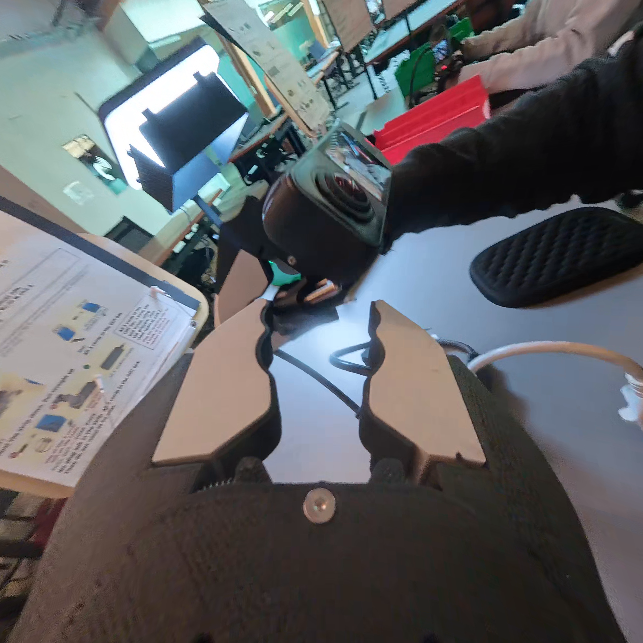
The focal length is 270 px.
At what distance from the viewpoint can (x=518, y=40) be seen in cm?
84.7

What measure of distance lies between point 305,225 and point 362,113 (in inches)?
69.28

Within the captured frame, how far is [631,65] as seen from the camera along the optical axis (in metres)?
0.20

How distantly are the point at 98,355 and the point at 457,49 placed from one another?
4.413 ft

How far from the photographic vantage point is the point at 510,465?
0.06 meters

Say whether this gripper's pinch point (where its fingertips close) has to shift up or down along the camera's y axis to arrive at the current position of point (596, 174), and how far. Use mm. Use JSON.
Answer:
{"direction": "up", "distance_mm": 119}

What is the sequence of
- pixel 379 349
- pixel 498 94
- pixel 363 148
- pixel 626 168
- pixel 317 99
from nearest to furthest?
pixel 379 349, pixel 363 148, pixel 626 168, pixel 498 94, pixel 317 99

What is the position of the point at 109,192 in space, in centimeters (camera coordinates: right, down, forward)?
(-333.6, -203.2, 423.5)

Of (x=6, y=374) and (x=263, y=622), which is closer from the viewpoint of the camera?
(x=263, y=622)

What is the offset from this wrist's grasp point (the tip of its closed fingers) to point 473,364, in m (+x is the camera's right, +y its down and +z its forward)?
(0.141, 0.049, 0.106)

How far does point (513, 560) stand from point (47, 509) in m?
2.25

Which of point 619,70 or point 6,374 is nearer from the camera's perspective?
point 619,70

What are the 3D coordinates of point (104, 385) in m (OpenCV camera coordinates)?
(-0.301, 0.090, 0.375)

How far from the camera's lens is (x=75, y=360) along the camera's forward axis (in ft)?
1.21

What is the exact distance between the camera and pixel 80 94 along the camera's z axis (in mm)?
4075

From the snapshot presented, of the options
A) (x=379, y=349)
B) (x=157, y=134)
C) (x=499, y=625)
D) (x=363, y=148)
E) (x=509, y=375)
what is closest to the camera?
(x=499, y=625)

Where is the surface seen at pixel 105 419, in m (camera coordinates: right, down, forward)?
(-0.289, 0.132, 0.362)

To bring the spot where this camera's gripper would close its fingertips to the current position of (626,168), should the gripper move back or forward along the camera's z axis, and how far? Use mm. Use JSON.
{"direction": "forward", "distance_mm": 83}

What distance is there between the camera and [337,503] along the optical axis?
50 millimetres

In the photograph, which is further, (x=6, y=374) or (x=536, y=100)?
(x=6, y=374)

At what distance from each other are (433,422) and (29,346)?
48.9cm

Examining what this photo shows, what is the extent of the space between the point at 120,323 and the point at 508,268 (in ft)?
1.90

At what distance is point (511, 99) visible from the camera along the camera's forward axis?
0.71 metres

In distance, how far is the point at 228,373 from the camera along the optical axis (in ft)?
0.28

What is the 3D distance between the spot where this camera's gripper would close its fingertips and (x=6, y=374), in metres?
0.43

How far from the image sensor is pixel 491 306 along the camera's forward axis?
379 mm

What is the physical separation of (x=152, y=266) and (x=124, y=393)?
221mm
